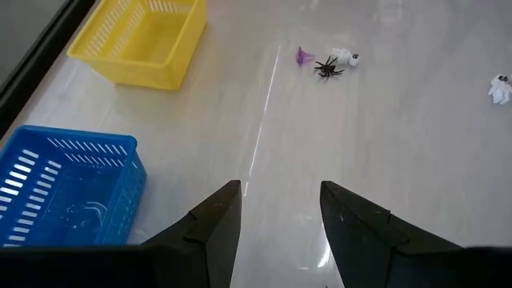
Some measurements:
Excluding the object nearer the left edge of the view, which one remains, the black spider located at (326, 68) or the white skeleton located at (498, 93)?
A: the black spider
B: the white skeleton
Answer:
B
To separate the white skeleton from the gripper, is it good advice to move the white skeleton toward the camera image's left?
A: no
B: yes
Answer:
A
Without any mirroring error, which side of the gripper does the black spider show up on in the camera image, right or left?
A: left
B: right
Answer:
B
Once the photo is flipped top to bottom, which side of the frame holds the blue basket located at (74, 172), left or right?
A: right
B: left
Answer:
B
